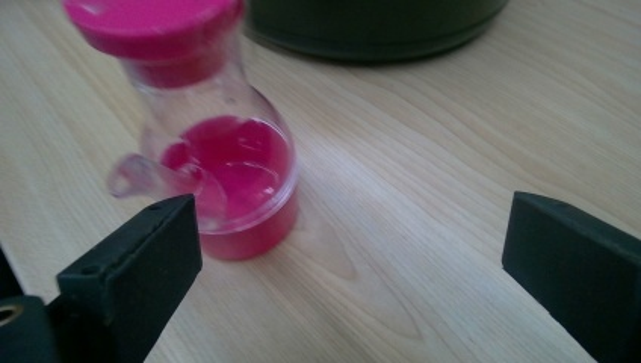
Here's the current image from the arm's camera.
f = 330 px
**From where this photo was taken, how far away is the dark round pan at x=371, y=24? Answer in a sentence.**
It's roughly 21 cm from the lens.

**how far away is pixel x=587, y=189 from the camera in this shot
Answer in a sentence.**
The camera is 19 cm from pixel x=587, y=189.

**Give me the depth of pixel x=436, y=327. Tell me briefly.**
Depth: 15 cm.

**I'm checking: pixel x=29, y=189 further than 26 cm from the camera?**
no

